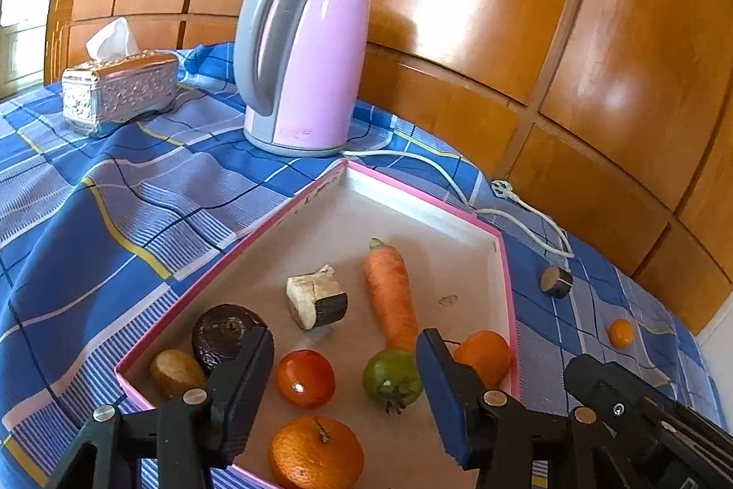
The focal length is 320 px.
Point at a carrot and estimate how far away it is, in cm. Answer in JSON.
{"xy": [385, 270], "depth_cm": 21.2}
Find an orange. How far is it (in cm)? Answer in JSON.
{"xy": [315, 457], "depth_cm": 10.0}
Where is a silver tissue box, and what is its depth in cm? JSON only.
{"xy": [109, 93], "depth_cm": 30.0}
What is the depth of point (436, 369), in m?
0.09
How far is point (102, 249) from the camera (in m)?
0.18
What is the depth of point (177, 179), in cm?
27.2
